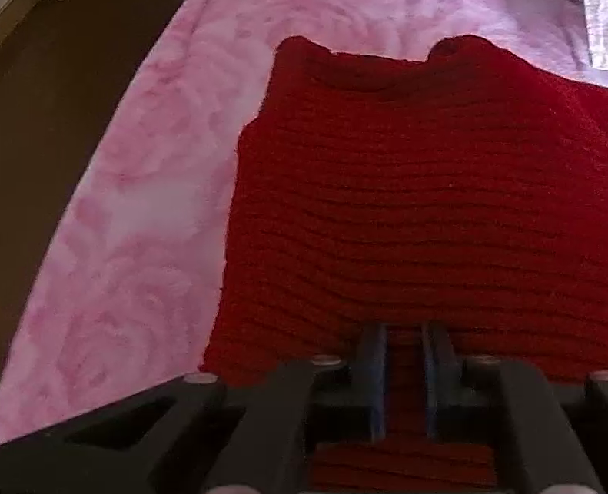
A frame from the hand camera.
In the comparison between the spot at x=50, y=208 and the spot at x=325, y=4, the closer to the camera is the spot at x=325, y=4.
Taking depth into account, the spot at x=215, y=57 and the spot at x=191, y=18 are 7.1 centimetres apart.
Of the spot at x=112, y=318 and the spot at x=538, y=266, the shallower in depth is the spot at x=538, y=266.
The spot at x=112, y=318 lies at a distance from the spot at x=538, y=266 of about 18.7 centimetres.
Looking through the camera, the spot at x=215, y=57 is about 37.1 centimetres away.
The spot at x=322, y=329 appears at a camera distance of 15.7 centimetres.
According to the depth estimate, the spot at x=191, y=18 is 41.4 centimetres from the camera.
